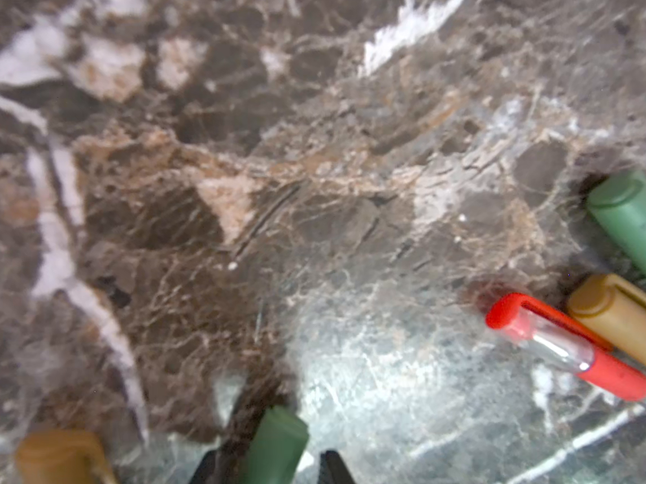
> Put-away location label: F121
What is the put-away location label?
F121
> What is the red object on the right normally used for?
Writing
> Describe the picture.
A brown and grey marbled surface with white veins has a red pen and several green and mustard-yellow capped marker-like objects near its edges.
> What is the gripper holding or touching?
A green, capped marker-like object appears to be between the gripper's dark fingers.
